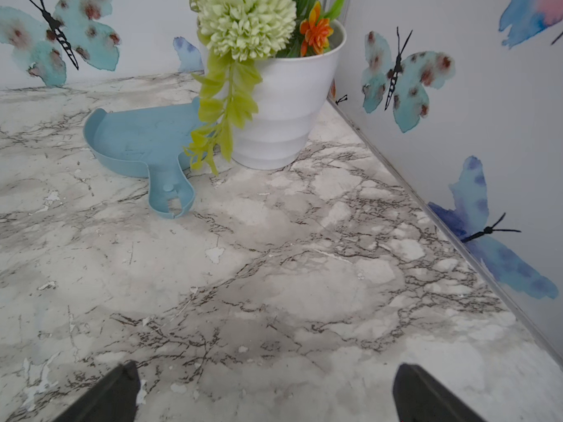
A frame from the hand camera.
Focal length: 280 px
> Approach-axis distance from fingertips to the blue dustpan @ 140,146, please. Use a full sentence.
Projected onto the approach axis, the distance from the fingertips to the blue dustpan @ 140,146 comes to 24.7 cm.
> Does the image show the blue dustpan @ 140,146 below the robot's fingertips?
No.
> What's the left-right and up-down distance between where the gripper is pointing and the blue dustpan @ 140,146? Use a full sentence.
To center the blue dustpan @ 140,146 on the tool axis, the gripper moves 13.3 cm left and 2.4 cm up.
